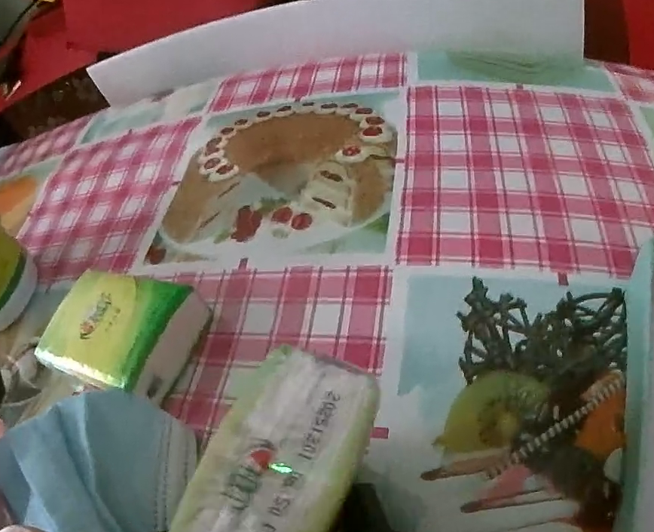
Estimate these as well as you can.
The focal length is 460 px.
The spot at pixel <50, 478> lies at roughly 4 inches from the camera.
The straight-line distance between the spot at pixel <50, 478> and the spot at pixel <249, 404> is 3 inches.
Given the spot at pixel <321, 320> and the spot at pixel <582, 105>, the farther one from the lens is the spot at pixel <582, 105>.
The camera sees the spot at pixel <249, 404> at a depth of 3 inches.
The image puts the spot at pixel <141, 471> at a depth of 4 inches.
